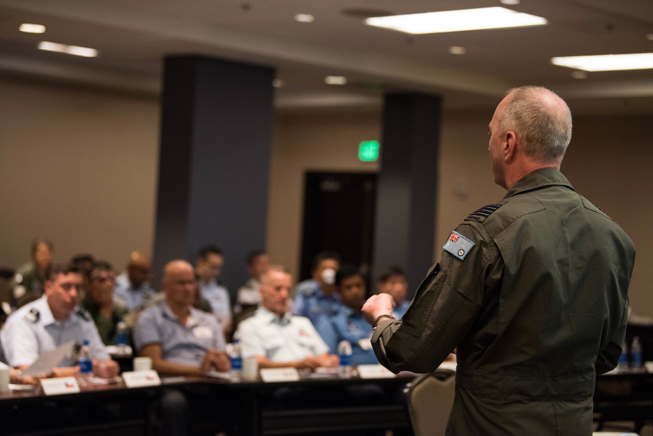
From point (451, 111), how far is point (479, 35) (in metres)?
4.66

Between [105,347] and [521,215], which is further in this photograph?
[105,347]

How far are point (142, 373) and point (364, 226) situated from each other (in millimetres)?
8456

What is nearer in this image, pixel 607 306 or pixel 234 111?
pixel 607 306

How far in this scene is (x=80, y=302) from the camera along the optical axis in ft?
17.9

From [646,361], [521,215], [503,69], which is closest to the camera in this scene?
[521,215]

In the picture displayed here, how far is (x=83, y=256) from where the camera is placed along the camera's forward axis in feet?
26.6

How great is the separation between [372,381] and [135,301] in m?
3.75

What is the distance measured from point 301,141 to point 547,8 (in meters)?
7.78

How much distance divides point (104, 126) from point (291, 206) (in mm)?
3359

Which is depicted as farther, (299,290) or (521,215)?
(299,290)

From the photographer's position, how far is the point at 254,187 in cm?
799

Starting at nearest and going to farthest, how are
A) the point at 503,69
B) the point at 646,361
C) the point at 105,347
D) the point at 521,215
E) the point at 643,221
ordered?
the point at 521,215 → the point at 105,347 → the point at 646,361 → the point at 503,69 → the point at 643,221

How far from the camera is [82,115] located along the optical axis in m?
10.9

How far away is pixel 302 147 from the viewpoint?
13.0 metres

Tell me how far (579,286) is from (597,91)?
7466mm

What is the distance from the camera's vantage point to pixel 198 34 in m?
6.82

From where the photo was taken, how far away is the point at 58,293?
14.6 ft

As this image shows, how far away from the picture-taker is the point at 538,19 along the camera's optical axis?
5941mm

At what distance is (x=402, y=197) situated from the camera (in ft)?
30.7

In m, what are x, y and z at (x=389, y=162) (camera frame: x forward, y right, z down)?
(9.48, 0.77, -0.68)

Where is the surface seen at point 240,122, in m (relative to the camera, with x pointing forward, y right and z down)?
(7.84, -0.87, -0.96)

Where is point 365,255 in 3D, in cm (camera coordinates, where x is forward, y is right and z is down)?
(1232, 63, 59)
